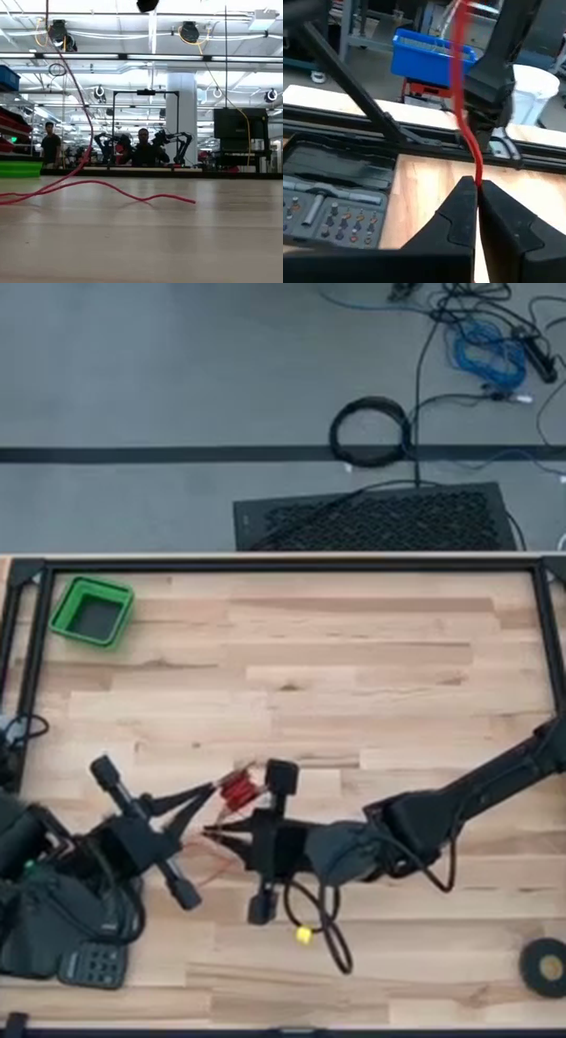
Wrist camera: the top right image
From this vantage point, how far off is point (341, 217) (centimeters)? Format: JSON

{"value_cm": 32.7}

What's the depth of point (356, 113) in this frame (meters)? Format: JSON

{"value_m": 0.537}

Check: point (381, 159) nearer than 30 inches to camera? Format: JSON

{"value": true}

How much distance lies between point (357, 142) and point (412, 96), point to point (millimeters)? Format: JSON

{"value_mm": 1597}

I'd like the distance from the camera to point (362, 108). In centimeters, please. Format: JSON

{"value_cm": 43.4}

